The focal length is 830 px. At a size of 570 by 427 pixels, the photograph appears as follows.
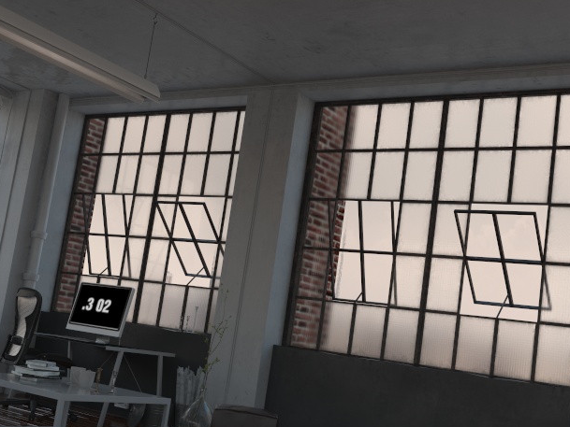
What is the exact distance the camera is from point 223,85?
7.91 m

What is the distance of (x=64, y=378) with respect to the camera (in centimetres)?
586

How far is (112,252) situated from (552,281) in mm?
4617

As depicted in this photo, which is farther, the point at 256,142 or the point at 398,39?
the point at 256,142

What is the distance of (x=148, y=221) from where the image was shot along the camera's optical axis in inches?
338

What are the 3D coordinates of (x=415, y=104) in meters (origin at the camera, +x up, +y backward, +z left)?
(0.94, -7.21, -1.12)

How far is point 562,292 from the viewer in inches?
245

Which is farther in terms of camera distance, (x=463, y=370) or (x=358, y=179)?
(x=358, y=179)

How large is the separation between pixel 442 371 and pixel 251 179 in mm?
2430

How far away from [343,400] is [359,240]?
1.36m

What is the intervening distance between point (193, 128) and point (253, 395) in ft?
9.53

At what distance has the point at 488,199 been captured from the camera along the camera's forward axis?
6690 millimetres

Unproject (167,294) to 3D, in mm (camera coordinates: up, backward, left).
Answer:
(-813, -8235, 1178)

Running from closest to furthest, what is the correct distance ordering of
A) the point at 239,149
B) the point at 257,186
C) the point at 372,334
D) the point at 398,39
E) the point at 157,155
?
the point at 398,39 → the point at 372,334 → the point at 257,186 → the point at 239,149 → the point at 157,155

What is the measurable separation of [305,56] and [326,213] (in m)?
1.45

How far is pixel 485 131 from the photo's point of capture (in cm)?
683

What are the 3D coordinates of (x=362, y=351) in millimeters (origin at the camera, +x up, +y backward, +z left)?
(-1161, -6988, -649)

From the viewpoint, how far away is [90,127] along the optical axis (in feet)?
30.7

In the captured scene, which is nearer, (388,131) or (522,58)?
(522,58)

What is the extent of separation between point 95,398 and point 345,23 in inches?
124

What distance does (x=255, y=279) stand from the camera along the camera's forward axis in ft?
24.0

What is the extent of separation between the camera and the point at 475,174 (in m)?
6.79

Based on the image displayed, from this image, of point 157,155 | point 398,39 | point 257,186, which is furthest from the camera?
point 157,155
